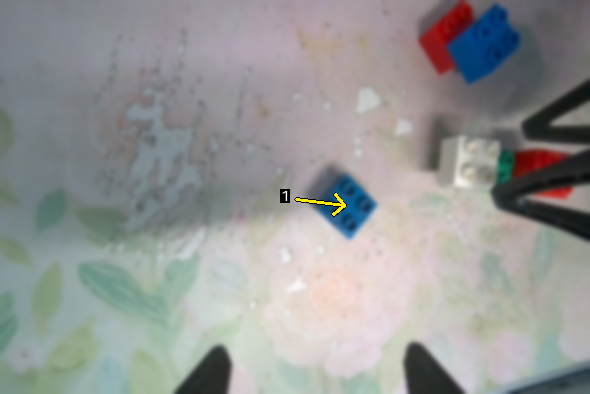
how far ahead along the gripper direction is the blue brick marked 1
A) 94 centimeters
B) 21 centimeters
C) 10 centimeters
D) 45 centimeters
C
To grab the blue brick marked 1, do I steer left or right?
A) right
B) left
A
